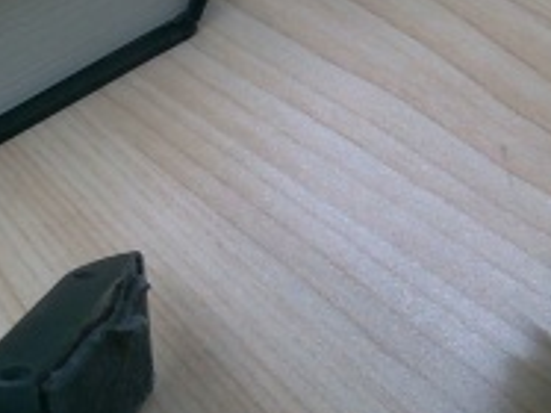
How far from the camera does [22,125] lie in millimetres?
133

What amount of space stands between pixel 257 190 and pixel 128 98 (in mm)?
36

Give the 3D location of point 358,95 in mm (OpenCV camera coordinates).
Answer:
(18, -23, 136)

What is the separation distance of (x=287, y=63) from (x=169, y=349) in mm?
68

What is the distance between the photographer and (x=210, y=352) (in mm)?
106

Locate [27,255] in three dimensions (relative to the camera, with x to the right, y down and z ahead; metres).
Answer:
(-0.045, 0.009, 0.118)

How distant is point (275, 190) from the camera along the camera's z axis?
12.4 cm

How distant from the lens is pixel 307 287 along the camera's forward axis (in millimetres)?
112

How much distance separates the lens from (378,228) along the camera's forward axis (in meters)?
0.12

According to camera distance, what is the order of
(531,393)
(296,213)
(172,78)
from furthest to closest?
(172,78) > (296,213) > (531,393)

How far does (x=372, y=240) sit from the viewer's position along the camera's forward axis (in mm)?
117

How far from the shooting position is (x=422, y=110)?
0.13 metres

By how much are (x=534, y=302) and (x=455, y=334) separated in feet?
0.05

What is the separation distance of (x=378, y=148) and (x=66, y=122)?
0.211 ft

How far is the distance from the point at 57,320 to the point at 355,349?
5.1 cm

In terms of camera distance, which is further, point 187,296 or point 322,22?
point 322,22

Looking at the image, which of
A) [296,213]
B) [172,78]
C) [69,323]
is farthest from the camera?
[172,78]

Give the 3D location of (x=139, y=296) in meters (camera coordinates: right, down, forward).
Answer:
(-0.018, 0.012, 0.088)

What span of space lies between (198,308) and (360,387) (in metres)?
0.03

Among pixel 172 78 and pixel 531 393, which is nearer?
pixel 531 393

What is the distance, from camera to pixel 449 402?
3.92 inches

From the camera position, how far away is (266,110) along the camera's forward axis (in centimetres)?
13.5

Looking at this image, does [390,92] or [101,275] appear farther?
[390,92]
